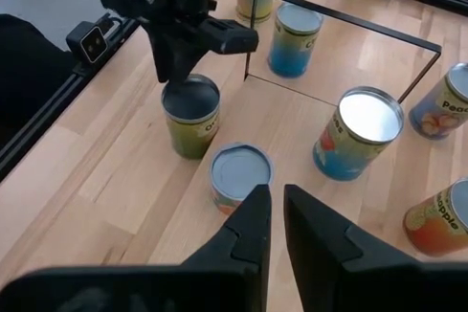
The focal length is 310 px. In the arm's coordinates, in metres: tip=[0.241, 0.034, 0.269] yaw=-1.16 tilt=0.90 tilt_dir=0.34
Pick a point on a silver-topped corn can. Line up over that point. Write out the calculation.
Silver-topped corn can: pixel (241, 166)
Spot straight below the gripper: (237, 291)
Error right in the image ≈ -0.003 m
Error up in the image ≈ 0.109 m
Image right, in the arm's axes = (cos(yaw), sin(yaw)) = (cos(-1.16), sin(-1.16)) = (0.399, -0.917)
Image up, in the arm's axes = (-sin(yaw), cos(yaw)) = (0.917, 0.399)
Move = error right × image right + error up × image up = -0.003 × (0.399, -0.917) + 0.109 × (0.917, 0.399) = (0.099, 0.046) m
Goal = tip + move = (0.241, 0.034) + (0.099, 0.046) = (0.340, 0.080) m
Length of the move = √(0.099² + 0.046²) = 0.109 m
Lined up before moving (within 0.02 m)? 0.109 ≥ 0.02, so no
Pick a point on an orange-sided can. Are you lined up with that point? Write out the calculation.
Orange-sided can: pixel (464, 218)
Spot straight below the gripper: (237, 291)
Error right in the image ≈ 0.224 m
Error up in the image ≈ 0.058 m
Image right, in the arm's axes = (cos(yaw), sin(yaw)) = (cos(-1.16), sin(-1.16)) = (0.399, -0.917)
Image up, in the arm's axes = (-sin(yaw), cos(yaw)) = (0.917, 0.399)
Move = error right × image right + error up × image up = 0.224 × (0.399, -0.917) + 0.058 × (0.917, 0.399) = (0.143, -0.182) m
Goal = tip + move = (0.241, 0.034) + (0.143, -0.182) = (0.384, -0.148) m
Length of the move = √(0.143² + (-0.182)²) = 0.231 m
Lined up (within 0.02 m)? 0.231 ≥ 0.02, so no
